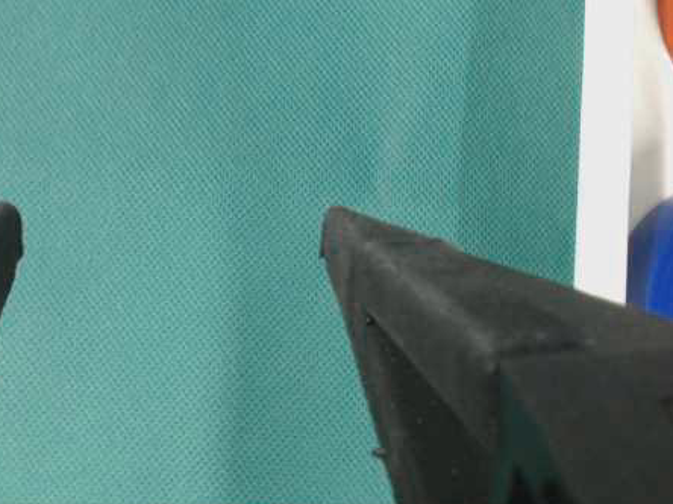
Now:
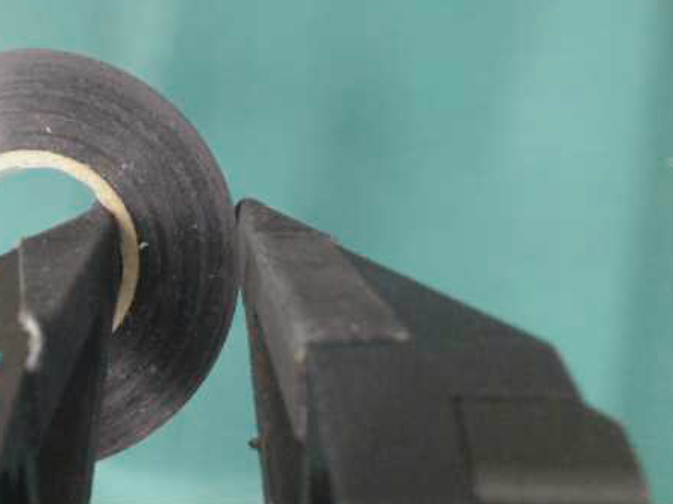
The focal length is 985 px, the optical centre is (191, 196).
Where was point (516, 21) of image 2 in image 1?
out of view
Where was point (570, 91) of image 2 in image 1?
out of view
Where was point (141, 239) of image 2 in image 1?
moved
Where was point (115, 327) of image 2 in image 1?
moved
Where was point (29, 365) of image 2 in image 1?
on the gripper
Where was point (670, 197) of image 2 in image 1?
out of view
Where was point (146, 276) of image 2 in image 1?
moved
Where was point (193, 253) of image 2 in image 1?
moved
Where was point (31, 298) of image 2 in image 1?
on the gripper
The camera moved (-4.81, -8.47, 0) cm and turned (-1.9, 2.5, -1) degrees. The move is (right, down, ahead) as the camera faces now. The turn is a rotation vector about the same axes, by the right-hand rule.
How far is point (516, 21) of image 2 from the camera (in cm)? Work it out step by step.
In image 1: out of view, so can't triangulate
Depth: about 26.1 cm
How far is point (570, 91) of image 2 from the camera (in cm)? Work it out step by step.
In image 1: out of view, so can't triangulate
Depth: about 26.1 cm
